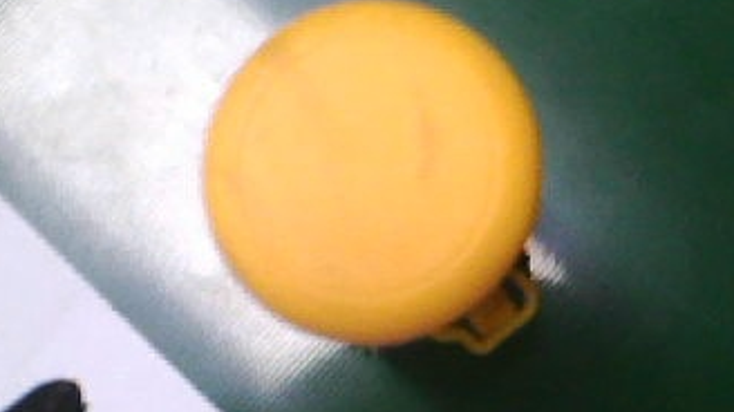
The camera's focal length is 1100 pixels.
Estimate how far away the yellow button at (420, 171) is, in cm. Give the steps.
True span ≈ 3.4 cm
Endpoints: (206, 171), (540, 171)
Span in pixels = 540 − 206 = 334 px
Distance from the camera = focal length × true span ÷ span in pixels = 1100 × 3.4 ÷ 334 = 11.2 cm
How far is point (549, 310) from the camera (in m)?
0.189
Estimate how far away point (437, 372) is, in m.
0.188
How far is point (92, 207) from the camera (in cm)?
19.3
